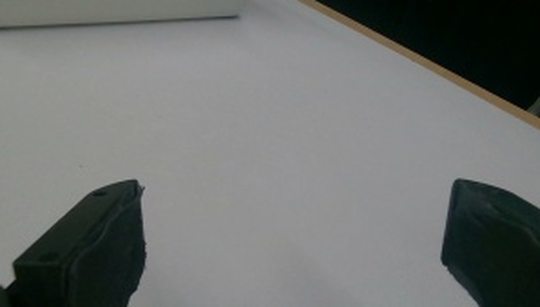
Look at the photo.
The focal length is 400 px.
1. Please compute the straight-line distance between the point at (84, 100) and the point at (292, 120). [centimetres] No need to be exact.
roughly 14 centimetres
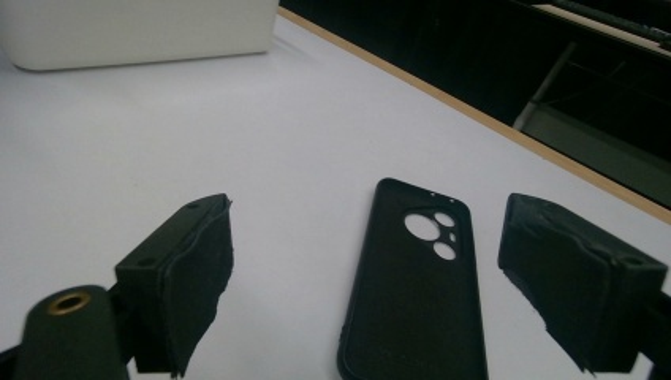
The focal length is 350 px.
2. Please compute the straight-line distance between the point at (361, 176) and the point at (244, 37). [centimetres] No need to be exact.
roughly 24 centimetres
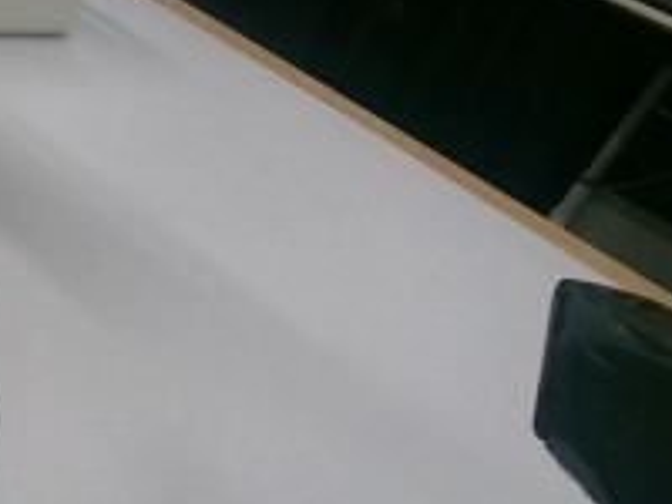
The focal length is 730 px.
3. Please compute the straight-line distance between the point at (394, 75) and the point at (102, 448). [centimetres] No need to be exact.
roughly 165 centimetres
